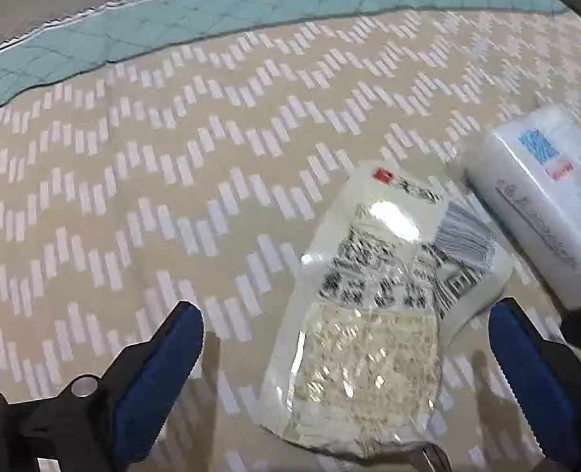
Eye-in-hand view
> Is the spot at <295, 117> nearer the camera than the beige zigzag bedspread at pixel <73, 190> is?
nope
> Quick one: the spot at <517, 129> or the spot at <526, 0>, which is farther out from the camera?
Of the spot at <526, 0> and the spot at <517, 129>, the one sitting further away is the spot at <526, 0>.
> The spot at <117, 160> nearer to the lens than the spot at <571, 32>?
yep
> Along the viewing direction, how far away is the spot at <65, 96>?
The depth of the spot at <65, 96> is 188 millimeters.
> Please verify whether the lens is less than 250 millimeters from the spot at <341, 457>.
yep
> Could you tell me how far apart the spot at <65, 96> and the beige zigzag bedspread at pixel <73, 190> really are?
distance from the spot at <65, 96> to the beige zigzag bedspread at pixel <73, 190> is roughly 72 millimeters
